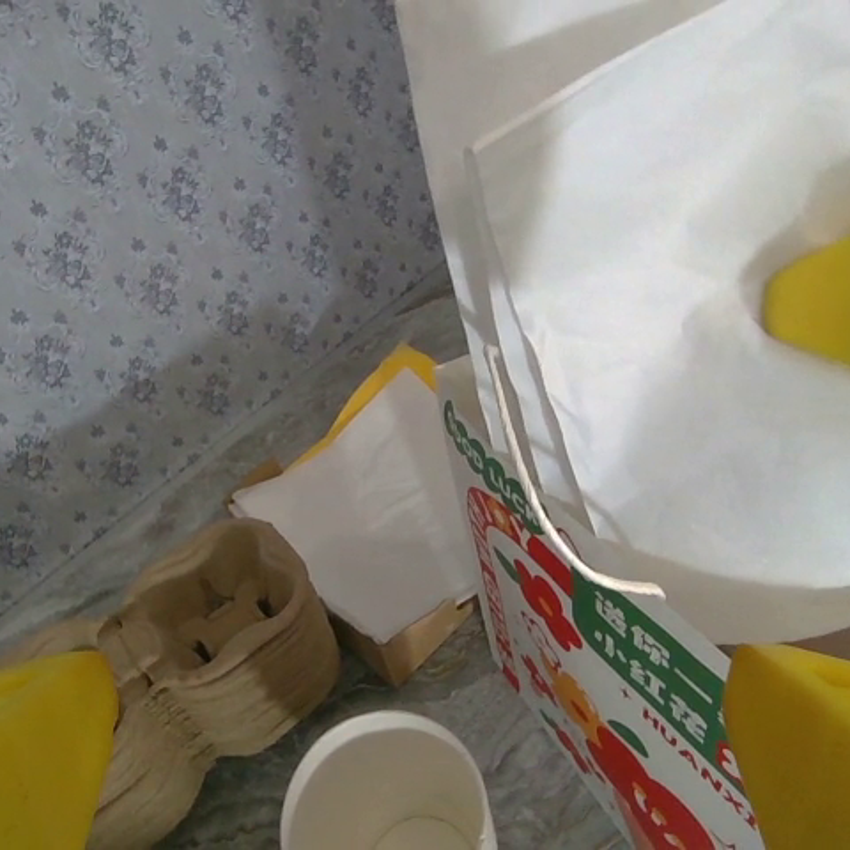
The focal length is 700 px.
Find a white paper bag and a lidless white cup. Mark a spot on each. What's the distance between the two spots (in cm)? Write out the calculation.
White paper bag: at (627, 691), depth ~ 27.3 cm
Lidless white cup: at (386, 788), depth ~ 35.3 cm
Gap across the image ~ 12.6 cm
Depth gap = 35.3 - 27.3 = 8.0 cm
Distance = sqrt(gap across the image**2 + depth gap**2) = sqrt(12.6**2 + 8.0**2) = 14.9 cm
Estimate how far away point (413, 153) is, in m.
0.805
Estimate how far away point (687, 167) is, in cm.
15.3
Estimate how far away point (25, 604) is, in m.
0.617
